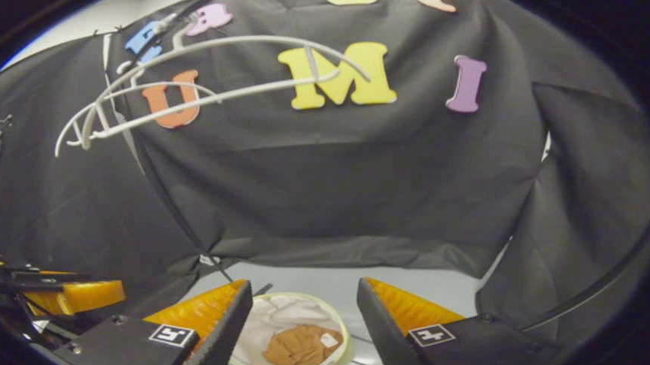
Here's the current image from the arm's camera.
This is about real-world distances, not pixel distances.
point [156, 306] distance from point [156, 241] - 52.7 cm
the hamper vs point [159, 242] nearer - The hamper
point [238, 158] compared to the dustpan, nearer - Dustpan not found
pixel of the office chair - No office chair visible
